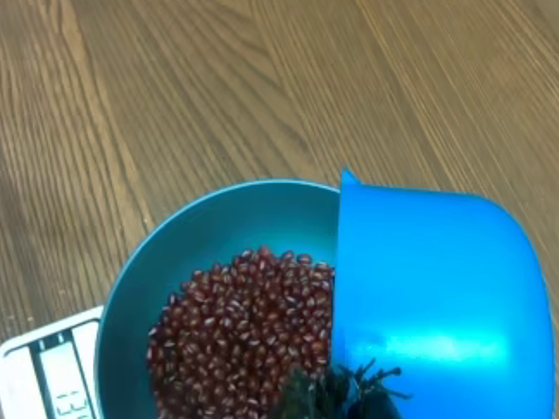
### Tell me how far it is between the point at 487,138 and the point at 128,287.
1) 29.6 cm
2) 14.3 cm
3) 7.0 cm
1

### Tell me how far it is between the point at 237,237 and the point at 80,350.
1) 10.9 cm
2) 6.6 cm
1

### Tell me how far it is between the point at 409,226 and the point at 169,300.
1) 22.2 cm
2) 82.2 cm
3) 11.6 cm
4) 42.8 cm
1

### In terms of distance from the camera, by what margin does the point at 487,138 exceed the point at 169,300?
1) 23.3 cm
2) 11.4 cm
2

### The point at 237,237 is how far from the camera?
1) 54.5 cm
2) 32.4 cm
2

### The point at 432,69 is how far from the camera?
1) 44.3 cm
2) 20.9 cm
1

### Could you figure out which of the point at 80,350 and the point at 128,287 is farther away?
1) the point at 128,287
2) the point at 80,350
2

### Find the depth of the point at 409,226.
1) 11.3 cm
2) 5.6 cm
1

